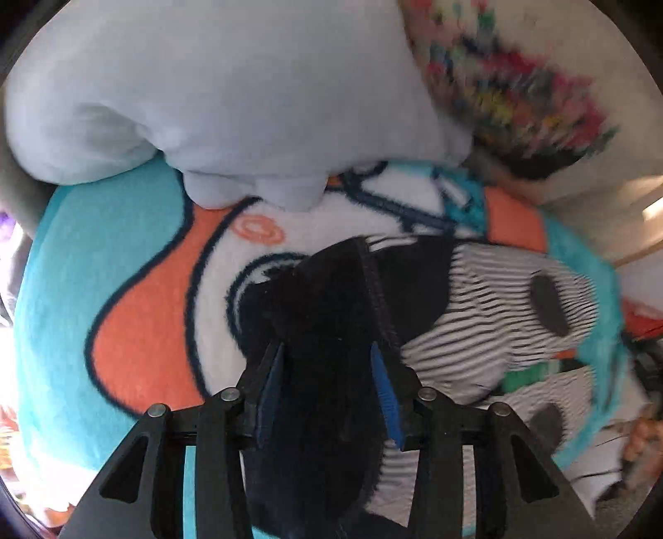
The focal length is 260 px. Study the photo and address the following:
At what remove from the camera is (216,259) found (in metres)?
0.160

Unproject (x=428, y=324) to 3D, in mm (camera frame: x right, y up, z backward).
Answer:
(66, -32, -161)

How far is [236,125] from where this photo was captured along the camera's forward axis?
0.376 feet

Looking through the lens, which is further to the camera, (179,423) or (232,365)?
(232,365)

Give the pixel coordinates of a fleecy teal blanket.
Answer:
[62,265]

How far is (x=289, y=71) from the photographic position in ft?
0.307

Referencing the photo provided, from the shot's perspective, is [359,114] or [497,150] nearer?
[359,114]

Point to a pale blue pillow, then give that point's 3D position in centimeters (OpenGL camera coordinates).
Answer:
(232, 95), at (-4.9, 9.1, -9.6)

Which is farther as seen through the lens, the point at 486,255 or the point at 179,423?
the point at 486,255

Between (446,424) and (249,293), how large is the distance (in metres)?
0.135

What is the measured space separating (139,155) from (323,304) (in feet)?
0.586

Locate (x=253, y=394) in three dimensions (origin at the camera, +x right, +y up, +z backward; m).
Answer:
(-0.026, -0.039, -0.077)

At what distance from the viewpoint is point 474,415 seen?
68 mm

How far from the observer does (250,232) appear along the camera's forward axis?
0.171 meters

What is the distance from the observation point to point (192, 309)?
0.481ft

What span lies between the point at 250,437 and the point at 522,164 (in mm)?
283

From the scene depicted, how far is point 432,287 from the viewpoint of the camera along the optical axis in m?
0.172

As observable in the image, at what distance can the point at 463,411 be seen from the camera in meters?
0.070

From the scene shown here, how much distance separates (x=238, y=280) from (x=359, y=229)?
97 millimetres
